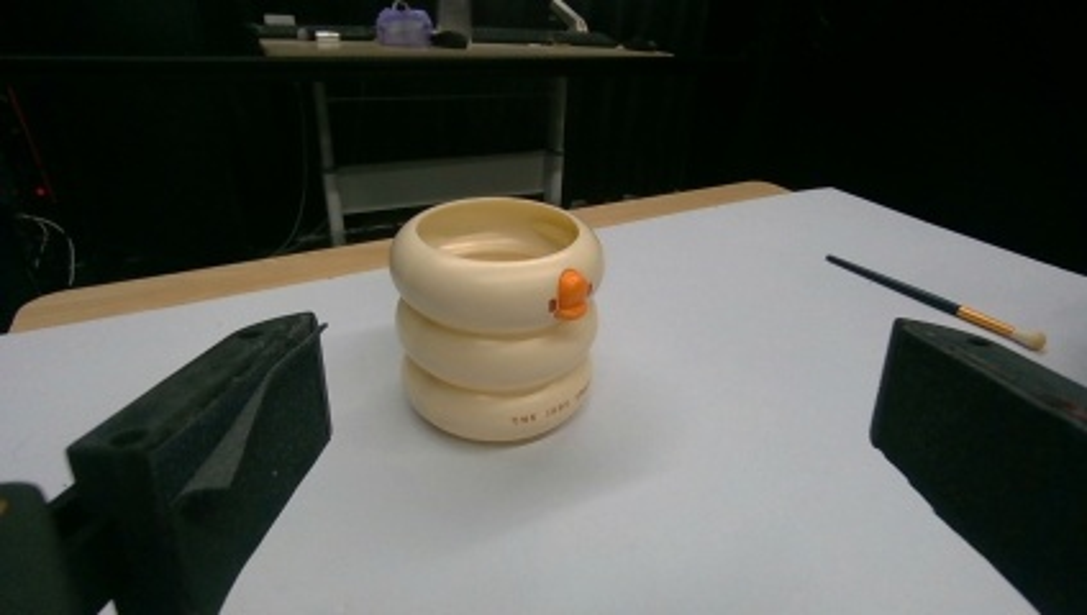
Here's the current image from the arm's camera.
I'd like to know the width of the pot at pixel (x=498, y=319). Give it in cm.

9.6

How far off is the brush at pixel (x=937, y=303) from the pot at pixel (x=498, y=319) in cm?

37.2

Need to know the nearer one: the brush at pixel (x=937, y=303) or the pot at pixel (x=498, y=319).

pot

